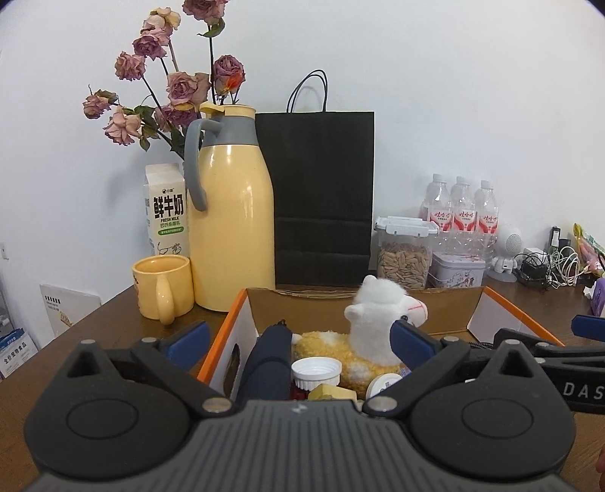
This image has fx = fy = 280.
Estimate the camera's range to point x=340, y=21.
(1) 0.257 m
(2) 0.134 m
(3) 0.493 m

(3) 0.493 m

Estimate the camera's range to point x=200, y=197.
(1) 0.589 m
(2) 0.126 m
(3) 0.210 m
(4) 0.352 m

(4) 0.352 m

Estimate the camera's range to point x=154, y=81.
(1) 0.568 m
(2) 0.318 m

(1) 0.568 m

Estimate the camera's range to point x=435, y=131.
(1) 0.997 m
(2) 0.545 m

(2) 0.545 m

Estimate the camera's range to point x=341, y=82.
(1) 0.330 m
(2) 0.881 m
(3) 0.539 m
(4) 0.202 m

(3) 0.539 m

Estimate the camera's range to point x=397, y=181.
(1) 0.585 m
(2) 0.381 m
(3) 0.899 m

(1) 0.585 m

